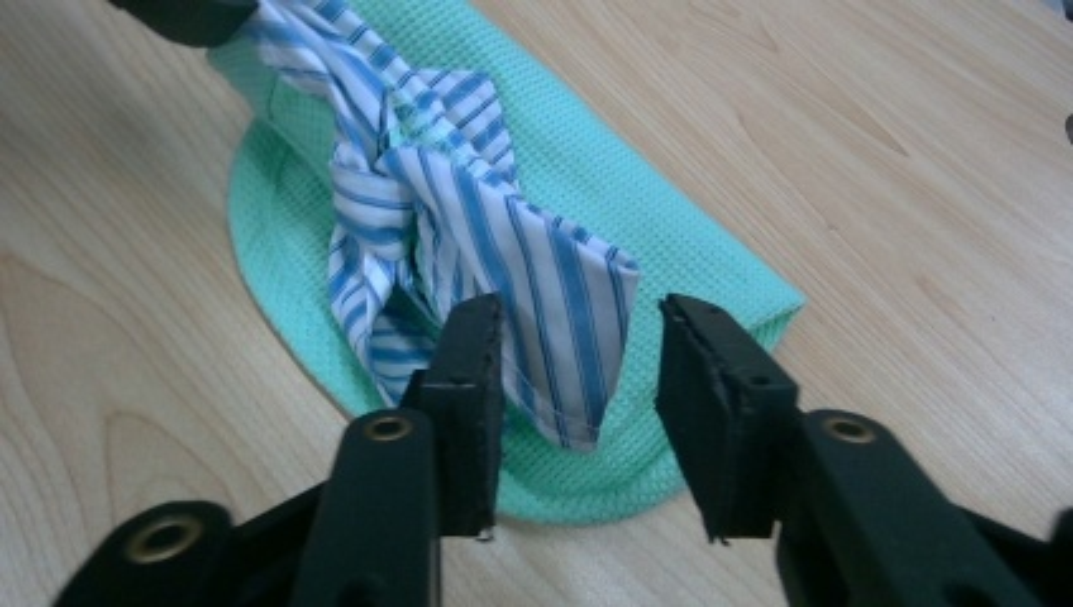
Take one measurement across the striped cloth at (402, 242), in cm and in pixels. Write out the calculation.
Real size ≈ 6.6 cm
Endpoints: (331, 300), (513, 155)
Size in pixels = √((513 - 331)² + (300 - 155)²) = 233 px
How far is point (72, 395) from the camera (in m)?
0.13
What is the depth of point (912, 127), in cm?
23.6
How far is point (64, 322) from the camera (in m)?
0.14
